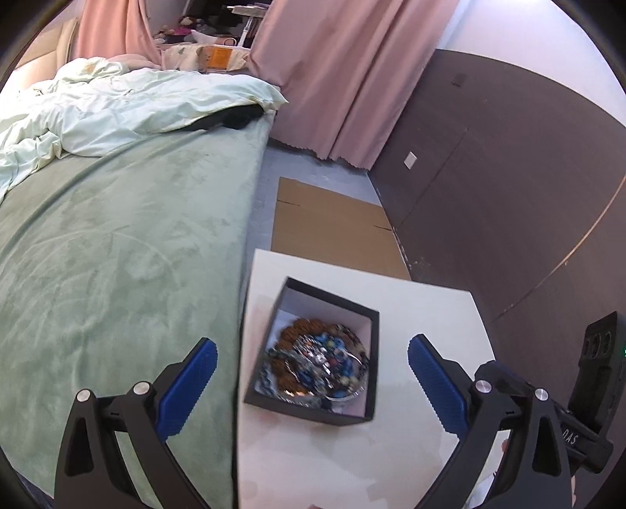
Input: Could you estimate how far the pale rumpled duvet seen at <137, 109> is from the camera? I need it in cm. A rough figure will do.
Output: 38cm
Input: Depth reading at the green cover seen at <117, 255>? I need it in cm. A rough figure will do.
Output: 23cm
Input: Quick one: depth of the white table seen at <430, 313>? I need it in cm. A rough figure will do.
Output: 36cm
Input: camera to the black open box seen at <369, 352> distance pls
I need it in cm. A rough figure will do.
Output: 22cm
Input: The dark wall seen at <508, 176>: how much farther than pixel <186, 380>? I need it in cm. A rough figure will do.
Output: 57cm
